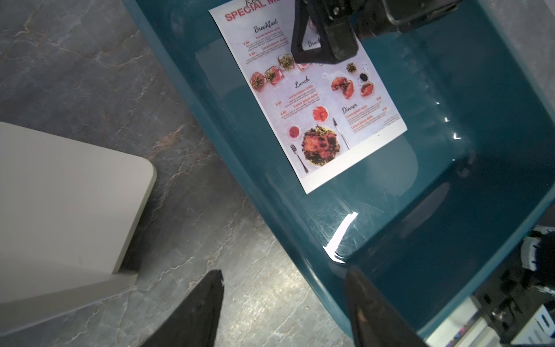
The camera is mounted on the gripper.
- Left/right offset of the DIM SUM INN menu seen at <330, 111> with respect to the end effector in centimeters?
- right 5.5 cm
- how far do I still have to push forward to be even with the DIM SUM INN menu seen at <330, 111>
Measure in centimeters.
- 15.4 cm
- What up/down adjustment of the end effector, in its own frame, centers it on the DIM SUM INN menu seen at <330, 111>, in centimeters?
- up 4.6 cm
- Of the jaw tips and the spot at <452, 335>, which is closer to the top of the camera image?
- the jaw tips
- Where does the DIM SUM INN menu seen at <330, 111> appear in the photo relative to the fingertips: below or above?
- above
